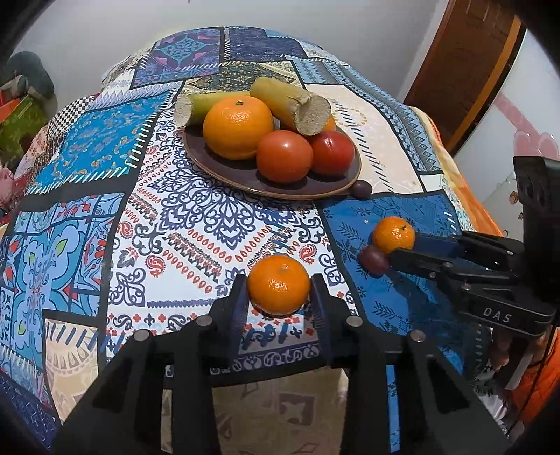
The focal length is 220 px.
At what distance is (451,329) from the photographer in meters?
0.130

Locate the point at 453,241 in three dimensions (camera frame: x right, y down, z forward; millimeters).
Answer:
(150, 13, 142)

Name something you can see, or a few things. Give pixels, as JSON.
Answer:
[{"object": "fruit plate", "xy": [228, 172]}]

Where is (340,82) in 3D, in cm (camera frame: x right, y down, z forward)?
(12.9, -31.1, 37.7)

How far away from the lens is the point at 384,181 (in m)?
0.231

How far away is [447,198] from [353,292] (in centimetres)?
22.2

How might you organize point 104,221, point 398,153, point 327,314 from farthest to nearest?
point 398,153, point 104,221, point 327,314

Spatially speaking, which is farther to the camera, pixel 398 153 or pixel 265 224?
pixel 398 153

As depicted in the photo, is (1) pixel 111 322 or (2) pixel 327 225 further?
(2) pixel 327 225

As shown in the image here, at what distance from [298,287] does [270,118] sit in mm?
144

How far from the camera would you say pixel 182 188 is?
0.163 m

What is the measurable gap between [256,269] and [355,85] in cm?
45.6

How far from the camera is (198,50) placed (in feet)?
1.161

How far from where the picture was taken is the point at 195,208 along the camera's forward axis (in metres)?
0.159

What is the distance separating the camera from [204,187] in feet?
0.564

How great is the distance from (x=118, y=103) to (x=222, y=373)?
1.574 ft

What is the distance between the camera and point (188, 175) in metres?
0.180

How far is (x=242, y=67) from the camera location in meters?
0.359
